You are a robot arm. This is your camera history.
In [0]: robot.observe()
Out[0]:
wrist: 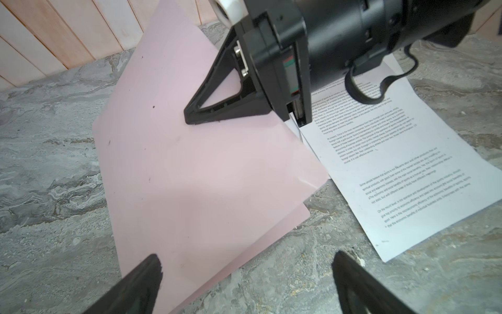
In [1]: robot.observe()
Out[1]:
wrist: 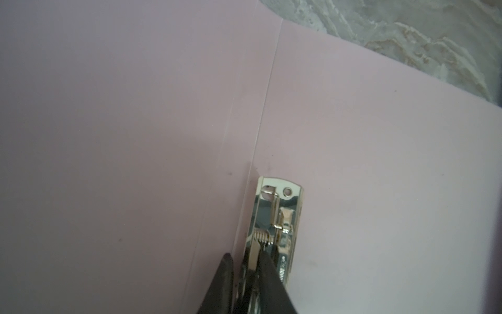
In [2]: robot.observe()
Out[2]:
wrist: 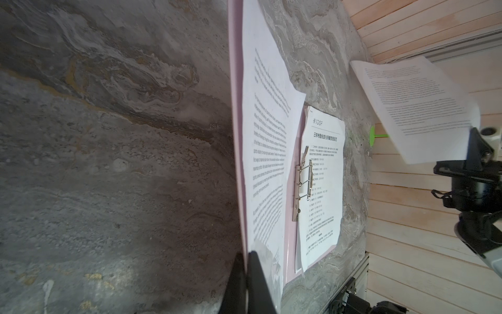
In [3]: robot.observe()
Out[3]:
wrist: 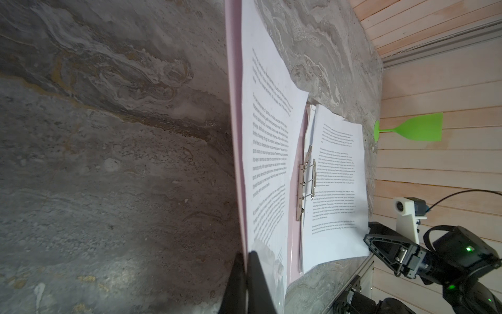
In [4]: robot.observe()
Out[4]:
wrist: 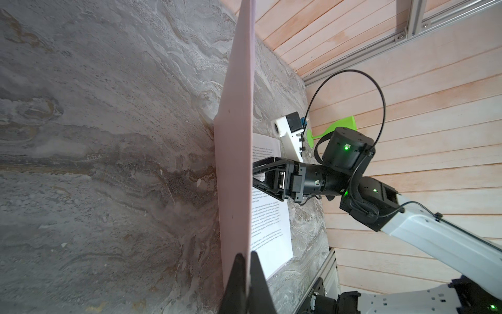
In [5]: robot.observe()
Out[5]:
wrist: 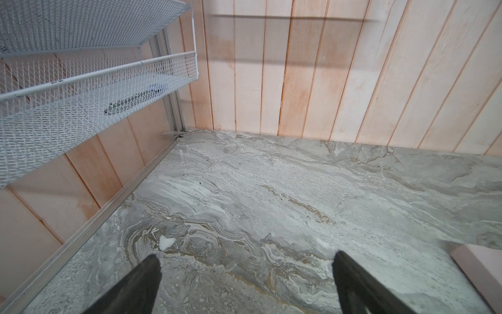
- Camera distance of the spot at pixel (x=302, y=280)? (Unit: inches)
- 7.6 in
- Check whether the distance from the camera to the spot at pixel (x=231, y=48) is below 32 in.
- yep
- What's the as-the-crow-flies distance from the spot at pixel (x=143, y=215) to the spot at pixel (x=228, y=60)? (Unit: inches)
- 14.0 in
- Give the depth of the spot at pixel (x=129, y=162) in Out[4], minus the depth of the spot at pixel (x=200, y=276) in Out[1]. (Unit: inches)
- 4.8 in
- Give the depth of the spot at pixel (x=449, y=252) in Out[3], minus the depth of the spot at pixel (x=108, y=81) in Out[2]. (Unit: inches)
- 8.3 in
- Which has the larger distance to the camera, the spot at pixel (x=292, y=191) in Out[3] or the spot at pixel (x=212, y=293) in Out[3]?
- the spot at pixel (x=292, y=191) in Out[3]
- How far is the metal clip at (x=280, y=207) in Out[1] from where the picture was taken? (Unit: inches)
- 4.1 in
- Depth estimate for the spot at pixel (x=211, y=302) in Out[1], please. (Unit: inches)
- 2.5 in
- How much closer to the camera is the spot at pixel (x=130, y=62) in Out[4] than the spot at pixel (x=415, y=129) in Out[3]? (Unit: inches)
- 13.6 in
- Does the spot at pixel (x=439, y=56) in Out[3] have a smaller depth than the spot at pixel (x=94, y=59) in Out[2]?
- nope
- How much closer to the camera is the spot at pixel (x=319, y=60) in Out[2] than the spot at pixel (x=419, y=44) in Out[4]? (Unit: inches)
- 10.0 in
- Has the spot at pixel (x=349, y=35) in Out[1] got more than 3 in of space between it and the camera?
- yep
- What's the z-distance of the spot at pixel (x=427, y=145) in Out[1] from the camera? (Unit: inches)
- 5.4 in
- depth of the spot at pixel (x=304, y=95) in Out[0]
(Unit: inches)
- 4.7 in
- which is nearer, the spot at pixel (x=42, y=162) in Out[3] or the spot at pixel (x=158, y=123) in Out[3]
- the spot at pixel (x=42, y=162) in Out[3]
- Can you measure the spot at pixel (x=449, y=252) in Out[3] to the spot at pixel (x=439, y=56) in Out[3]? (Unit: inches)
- 25.4 in
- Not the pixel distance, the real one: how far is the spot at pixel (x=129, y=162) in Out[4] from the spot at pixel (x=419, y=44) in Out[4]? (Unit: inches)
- 36.8 in
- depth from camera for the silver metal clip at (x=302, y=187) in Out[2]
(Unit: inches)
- 13.3 in
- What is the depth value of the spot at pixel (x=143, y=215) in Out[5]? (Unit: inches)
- 10.3 in
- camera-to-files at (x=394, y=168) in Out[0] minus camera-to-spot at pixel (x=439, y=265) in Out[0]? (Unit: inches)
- 2.0 in
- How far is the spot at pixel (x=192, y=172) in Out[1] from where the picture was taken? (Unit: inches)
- 3.8 in
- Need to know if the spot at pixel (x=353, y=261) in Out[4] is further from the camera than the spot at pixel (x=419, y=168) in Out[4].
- yep
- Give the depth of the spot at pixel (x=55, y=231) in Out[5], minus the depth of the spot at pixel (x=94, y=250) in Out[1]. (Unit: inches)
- 7.1 in
